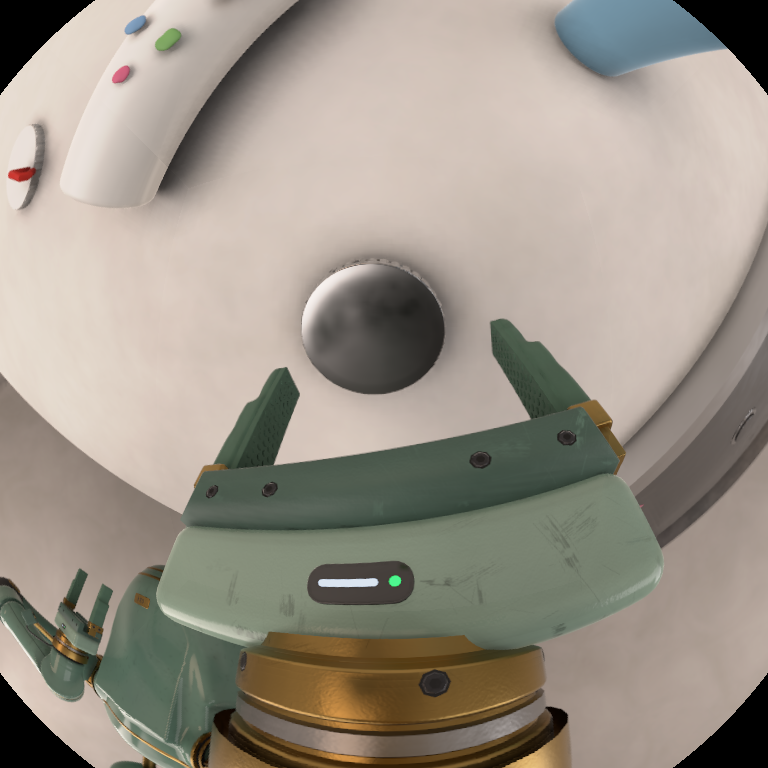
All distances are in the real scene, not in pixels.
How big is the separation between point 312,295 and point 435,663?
0.566ft

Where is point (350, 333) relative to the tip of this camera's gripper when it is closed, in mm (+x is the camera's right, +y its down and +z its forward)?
(-23, -18, 26)

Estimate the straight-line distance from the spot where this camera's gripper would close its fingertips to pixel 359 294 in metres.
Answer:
0.044

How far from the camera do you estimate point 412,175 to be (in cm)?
14.4

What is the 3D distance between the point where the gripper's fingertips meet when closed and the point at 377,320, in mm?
34

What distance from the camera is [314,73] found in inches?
3.95

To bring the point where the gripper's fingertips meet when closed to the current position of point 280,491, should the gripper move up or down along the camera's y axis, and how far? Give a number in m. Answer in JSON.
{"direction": "down", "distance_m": 0.039}

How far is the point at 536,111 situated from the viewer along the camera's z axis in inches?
4.30

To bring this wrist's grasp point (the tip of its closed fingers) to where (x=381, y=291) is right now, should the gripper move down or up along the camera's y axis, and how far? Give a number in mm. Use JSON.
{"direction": "up", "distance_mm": 41}

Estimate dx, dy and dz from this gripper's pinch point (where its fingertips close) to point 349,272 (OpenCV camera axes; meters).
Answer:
(-0.022, -0.051, 0.005)

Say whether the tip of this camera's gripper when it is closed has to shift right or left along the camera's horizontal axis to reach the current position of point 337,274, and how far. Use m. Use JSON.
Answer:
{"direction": "left", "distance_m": 0.029}

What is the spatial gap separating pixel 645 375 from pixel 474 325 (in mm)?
218

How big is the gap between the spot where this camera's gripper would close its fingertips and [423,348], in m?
0.040

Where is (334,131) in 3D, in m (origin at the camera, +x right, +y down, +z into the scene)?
(-0.030, -0.152, 0.126)

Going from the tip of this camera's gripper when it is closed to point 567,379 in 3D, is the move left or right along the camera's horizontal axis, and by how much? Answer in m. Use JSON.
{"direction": "right", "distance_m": 0.062}

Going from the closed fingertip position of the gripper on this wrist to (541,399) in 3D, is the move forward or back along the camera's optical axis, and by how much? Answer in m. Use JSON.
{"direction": "back", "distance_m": 0.062}

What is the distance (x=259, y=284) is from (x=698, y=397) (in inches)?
18.31

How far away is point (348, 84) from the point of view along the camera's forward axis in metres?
0.107

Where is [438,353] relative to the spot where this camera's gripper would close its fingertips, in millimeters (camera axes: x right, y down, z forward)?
(33, -7, 34)

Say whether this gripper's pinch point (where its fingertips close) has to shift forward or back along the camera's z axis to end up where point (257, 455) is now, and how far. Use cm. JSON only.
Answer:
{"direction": "back", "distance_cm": 4.3}
